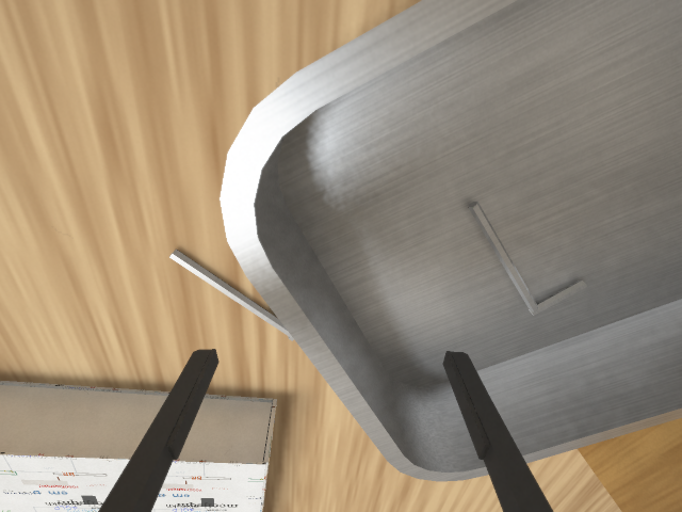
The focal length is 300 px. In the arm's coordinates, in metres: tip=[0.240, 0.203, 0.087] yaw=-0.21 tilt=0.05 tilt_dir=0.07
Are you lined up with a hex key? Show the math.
Hex key: at (228, 290)
Spot straight below the gripper: (331, 354)
Gap right in the image ≈ -0.042 m
Gap up in the image ≈ -0.006 m, ignoring height (the point only appears above the landing spot because of the viewpoint)
Image right, in the arm's axes = (cos(yaw), sin(yaw)) = (cos(-0.21), sin(-0.21)) = (0.978, -0.208)
Image up, in the arm's axes = (-sin(yaw), cos(yaw)) = (0.208, 0.978)
Move = gap right · image right + gap up · image up = -0.042 · (0.978, -0.208) + (-0.006) · (0.208, 0.978) = (-0.042, 0.003) m
Target = tip + move = (0.240, 0.203) + (-0.042, 0.003) = (0.198, 0.206) m
Distance to move = √((-0.042)² + 0.003²) = 0.042 m
Lined up (within 0.02 m)? 0.042 ≥ 0.02, so no
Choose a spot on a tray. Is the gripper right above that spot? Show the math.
Tray: at (415, 250)
Spot straight below the gripper: (331, 354)
Gap right in the image ≈ 0.035 m
Gap up in the image ≈ 0.013 m
Image right, in the arm's axes = (cos(yaw), sin(yaw)) = (cos(-0.21), sin(-0.21)) = (0.978, -0.208)
Image up, in the arm's axes = (-sin(yaw), cos(yaw)) = (0.208, 0.978)
Move = gap right · image right + gap up · image up = 0.035 · (0.978, -0.208) + 0.013 · (0.208, 0.978) = (0.037, 0.005) m
Target = tip + move = (0.240, 0.203) + (0.037, 0.005) = (0.277, 0.208) m
Distance to move = √(0.037² + 0.005²) = 0.037 m
Lined up (within 0.02 m)? 0.037 ≥ 0.02, so no
